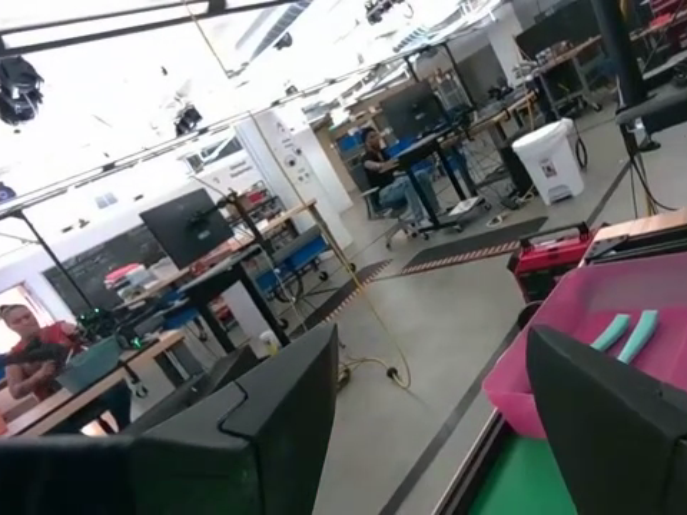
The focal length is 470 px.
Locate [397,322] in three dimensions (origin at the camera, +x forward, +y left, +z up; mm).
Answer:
(3332, -394, -471)

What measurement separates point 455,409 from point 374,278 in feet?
8.609

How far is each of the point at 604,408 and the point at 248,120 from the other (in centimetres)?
574.5

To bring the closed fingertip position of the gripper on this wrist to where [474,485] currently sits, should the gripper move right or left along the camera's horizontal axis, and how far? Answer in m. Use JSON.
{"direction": "right", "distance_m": 0.107}

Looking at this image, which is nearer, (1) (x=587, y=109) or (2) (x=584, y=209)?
(2) (x=584, y=209)

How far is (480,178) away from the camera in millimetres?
5119

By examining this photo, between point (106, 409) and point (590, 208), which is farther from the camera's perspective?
point (590, 208)

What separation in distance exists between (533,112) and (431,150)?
4.586 feet

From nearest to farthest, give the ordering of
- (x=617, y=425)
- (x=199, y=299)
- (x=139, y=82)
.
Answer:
1. (x=617, y=425)
2. (x=199, y=299)
3. (x=139, y=82)

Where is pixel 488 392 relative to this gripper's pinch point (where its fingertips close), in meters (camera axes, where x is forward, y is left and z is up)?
(0.361, -0.130, -0.121)

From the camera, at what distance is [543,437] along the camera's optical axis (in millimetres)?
447

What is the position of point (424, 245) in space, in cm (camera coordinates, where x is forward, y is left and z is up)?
(469.8, -83.4, 12.4)

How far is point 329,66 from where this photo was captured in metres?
5.352

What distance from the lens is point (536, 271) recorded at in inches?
82.21

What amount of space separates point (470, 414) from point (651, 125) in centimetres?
144.3

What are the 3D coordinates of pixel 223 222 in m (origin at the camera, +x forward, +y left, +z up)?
(3.442, 0.847, 0.251)

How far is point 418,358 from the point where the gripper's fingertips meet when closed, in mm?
2700

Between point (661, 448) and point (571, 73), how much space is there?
589.2 cm

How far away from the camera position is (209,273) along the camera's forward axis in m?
3.287

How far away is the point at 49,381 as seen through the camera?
9.131 feet

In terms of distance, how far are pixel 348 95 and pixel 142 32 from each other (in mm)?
2994

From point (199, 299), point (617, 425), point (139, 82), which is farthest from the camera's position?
point (139, 82)

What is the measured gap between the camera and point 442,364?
8.166 ft

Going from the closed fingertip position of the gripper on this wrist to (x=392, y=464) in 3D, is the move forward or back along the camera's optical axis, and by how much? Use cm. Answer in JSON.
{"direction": "forward", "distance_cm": 187.1}

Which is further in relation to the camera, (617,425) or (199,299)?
(199,299)

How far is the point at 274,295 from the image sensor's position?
12.695 ft

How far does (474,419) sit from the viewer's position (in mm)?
1928
